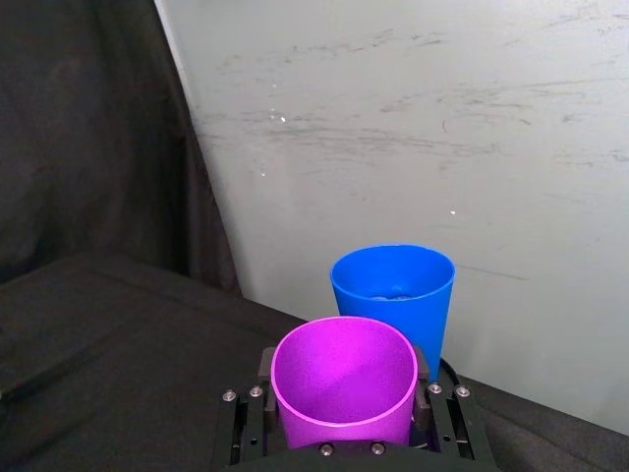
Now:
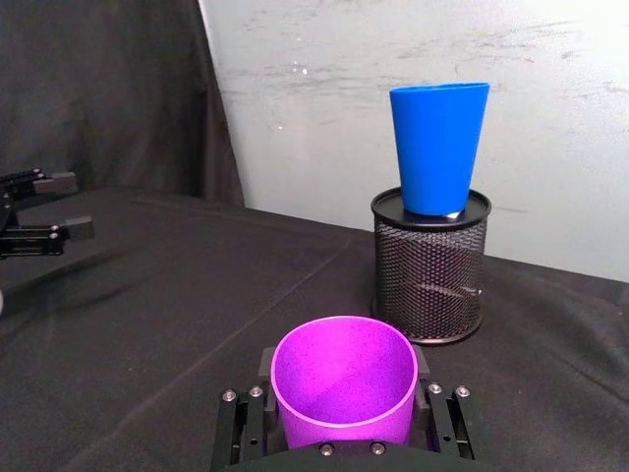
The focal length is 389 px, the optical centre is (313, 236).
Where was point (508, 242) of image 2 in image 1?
[510, 308]
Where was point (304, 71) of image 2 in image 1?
[282, 119]
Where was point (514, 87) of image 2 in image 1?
[509, 148]
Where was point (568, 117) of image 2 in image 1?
[572, 184]
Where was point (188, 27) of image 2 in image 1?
[159, 73]
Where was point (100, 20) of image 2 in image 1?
[60, 79]
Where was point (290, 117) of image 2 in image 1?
[272, 165]
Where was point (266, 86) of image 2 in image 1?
[245, 131]
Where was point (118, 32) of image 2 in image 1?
[81, 90]
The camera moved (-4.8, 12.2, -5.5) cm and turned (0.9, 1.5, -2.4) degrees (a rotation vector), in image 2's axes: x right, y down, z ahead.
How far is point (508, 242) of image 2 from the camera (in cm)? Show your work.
In image 1: (510, 308)
Lens distortion: small
Without the rotation = (510, 308) rotated by (-0.9, -1.5, 2.4) degrees = (495, 321)
Parallax in y = 321 - 242 = 79 px
Pixels from centre = 321 - 236 = 85 px
Depth = (focal length · move down - pixels from centre · move ahead) / parallax = (389 · 12.2 - 85 · (-5.5)) / 79 = (4745.8 - (-467.5)) / 79 = 5213.3 / 79 = 66.0 cm
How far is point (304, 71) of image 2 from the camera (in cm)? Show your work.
In image 1: (282, 119)
Lens distortion: small
Without the rotation = (282, 119) rotated by (-0.9, -1.5, 2.4) degrees = (277, 124)
Parallax in y = 124 - 71 = 53 px
Pixels from centre = 124 - 236 = -112 px
Depth = (focal length · move down - pixels from centre · move ahead) / parallax = (389 · 12.2 - (-112) · (-5.5)) / 53 = (4745.8 - 616) / 53 = 4129.8 / 53 = 77.9 cm
